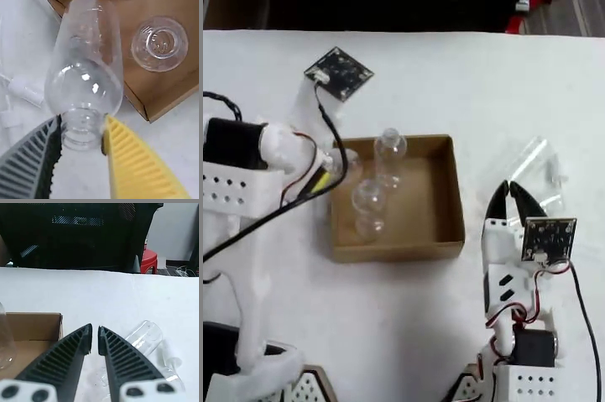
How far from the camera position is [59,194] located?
0.30 metres

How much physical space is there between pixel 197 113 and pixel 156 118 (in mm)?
67

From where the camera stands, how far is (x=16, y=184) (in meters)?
0.09

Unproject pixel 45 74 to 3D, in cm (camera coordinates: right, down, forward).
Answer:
(-6.0, -2.7, 28.5)

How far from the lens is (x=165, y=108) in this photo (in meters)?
0.23

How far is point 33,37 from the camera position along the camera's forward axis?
282mm

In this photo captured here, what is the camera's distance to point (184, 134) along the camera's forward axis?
0.28 meters

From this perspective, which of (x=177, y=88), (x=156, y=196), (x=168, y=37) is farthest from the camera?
(x=177, y=88)

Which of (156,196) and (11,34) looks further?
(11,34)

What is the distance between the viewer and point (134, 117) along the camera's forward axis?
0.921ft

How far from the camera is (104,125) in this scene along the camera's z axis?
0.13m

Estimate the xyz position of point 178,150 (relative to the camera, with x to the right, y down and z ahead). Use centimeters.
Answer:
(8.2, 5.3, 27.9)

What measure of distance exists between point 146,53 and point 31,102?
166 mm

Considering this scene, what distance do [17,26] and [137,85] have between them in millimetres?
147

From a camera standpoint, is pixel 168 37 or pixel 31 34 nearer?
pixel 168 37

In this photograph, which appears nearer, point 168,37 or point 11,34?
point 168,37

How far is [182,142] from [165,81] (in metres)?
0.07

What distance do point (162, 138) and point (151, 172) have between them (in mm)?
188

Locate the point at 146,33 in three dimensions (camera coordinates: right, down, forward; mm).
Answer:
(30, -42, 167)

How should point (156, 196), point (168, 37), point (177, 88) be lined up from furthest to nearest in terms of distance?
point (177, 88)
point (168, 37)
point (156, 196)

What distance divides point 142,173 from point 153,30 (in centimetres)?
9.8

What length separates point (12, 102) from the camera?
0.29m

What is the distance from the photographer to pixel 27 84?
0.950 feet
